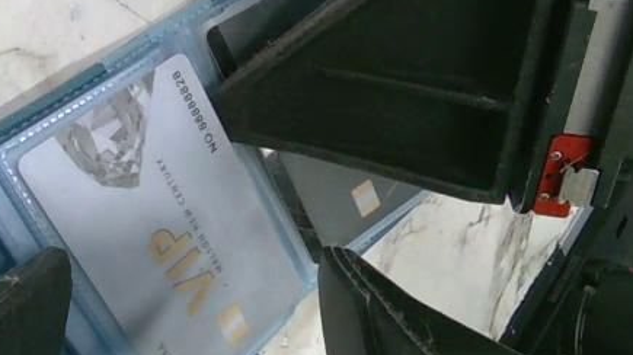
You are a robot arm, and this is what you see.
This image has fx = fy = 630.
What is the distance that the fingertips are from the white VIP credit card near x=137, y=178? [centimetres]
2.9 centimetres.
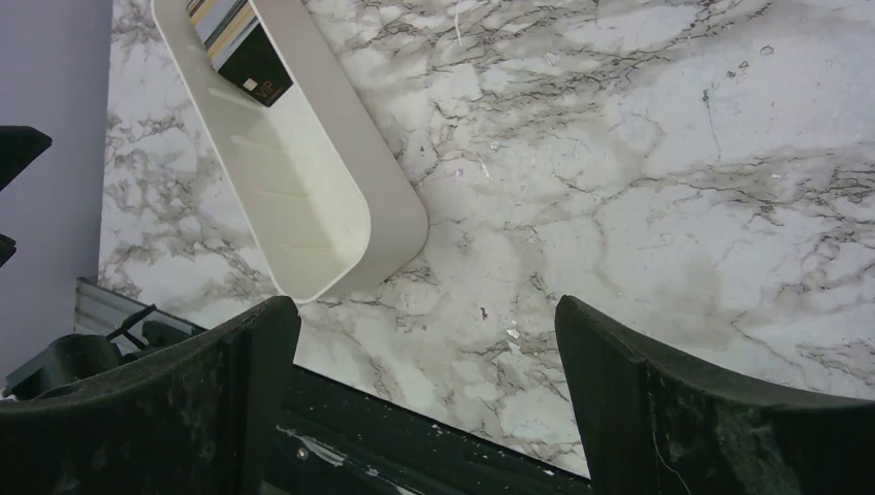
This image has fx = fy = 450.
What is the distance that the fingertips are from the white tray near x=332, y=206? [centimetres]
27.2 centimetres.
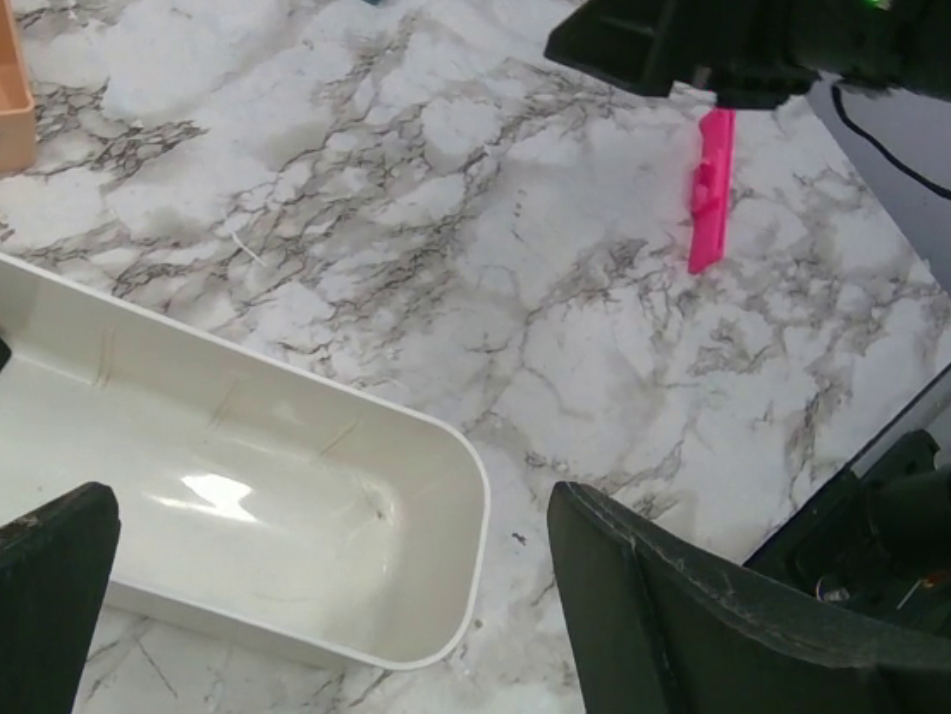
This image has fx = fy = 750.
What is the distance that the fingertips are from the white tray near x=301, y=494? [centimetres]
21.8 centimetres.
